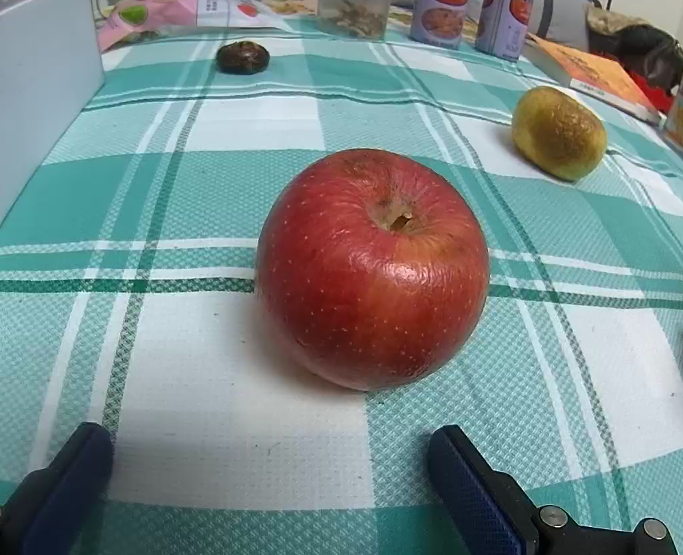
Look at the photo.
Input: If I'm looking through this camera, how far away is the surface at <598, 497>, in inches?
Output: About 4.2 inches from the camera.
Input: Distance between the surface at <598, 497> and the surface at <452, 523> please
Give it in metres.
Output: Somewhere around 0.059 metres.
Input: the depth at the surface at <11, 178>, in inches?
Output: 6.3 inches from the camera.
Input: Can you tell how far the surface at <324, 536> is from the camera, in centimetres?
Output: I'd estimate 9.2 centimetres.
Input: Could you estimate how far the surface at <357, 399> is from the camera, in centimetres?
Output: Its depth is about 12.2 centimetres.
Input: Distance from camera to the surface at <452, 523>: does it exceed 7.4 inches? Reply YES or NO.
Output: NO
